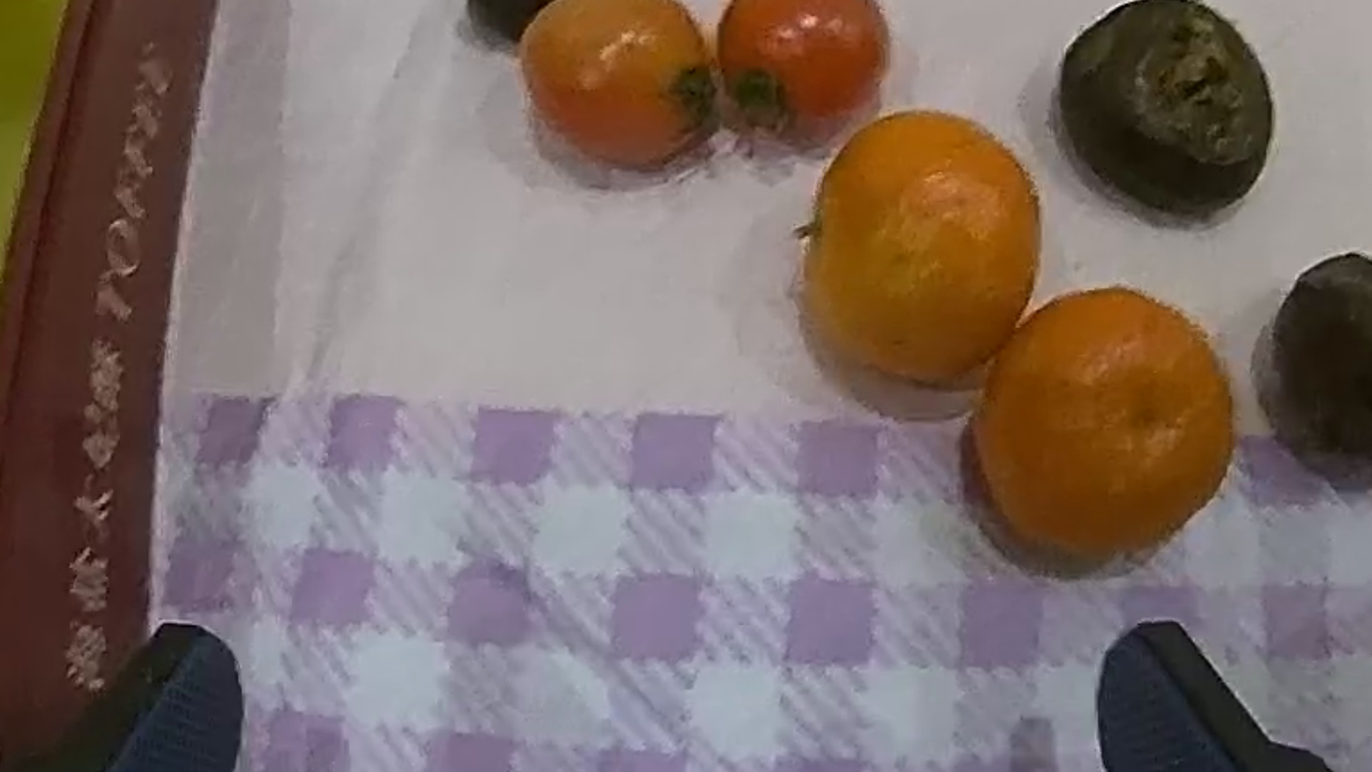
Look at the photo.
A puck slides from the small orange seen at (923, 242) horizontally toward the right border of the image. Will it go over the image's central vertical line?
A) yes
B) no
B) no
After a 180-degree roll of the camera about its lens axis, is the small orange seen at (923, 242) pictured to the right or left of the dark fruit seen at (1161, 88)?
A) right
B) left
A) right
